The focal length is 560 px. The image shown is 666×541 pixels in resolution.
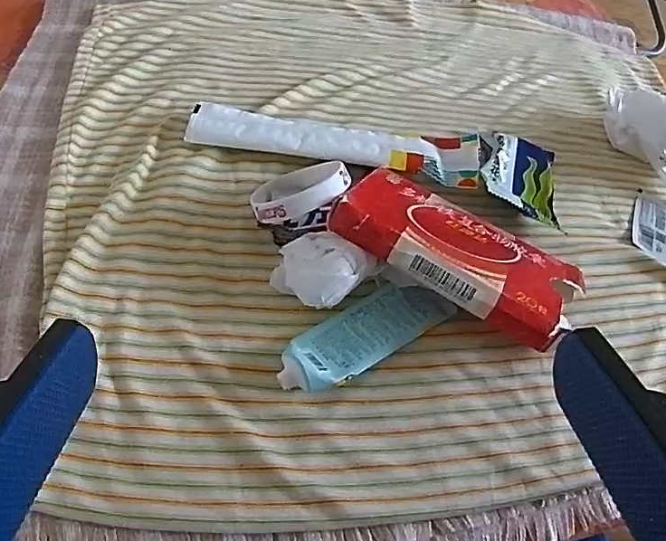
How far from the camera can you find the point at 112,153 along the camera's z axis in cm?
35.6

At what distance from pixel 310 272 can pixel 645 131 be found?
30.4cm

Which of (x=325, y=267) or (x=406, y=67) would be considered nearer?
(x=325, y=267)

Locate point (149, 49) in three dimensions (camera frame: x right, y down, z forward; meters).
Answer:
(-0.154, -0.180, 0.420)

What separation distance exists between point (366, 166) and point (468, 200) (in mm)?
75

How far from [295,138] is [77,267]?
163 mm

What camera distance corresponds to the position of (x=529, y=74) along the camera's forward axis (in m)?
0.48

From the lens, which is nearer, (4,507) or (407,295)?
(4,507)

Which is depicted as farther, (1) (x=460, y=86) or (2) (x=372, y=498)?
(1) (x=460, y=86)

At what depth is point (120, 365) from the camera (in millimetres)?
275

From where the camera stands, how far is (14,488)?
0.08 metres

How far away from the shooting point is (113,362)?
27.5 centimetres

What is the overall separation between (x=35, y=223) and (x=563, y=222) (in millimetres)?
357

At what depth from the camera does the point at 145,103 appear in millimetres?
385

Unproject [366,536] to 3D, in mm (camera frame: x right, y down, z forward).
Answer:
(17, 129, 248)

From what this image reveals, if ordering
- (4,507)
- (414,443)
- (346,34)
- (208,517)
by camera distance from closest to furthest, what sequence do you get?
(4,507)
(208,517)
(414,443)
(346,34)

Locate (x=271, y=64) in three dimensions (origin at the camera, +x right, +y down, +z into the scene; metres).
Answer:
(-0.050, -0.166, 0.429)

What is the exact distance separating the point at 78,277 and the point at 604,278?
13.10 inches

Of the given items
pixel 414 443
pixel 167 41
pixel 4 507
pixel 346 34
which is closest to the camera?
pixel 4 507

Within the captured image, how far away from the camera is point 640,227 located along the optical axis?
384 millimetres

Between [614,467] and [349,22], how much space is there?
48.0 centimetres

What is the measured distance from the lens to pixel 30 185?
33.5 cm

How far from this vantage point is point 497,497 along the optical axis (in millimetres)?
263
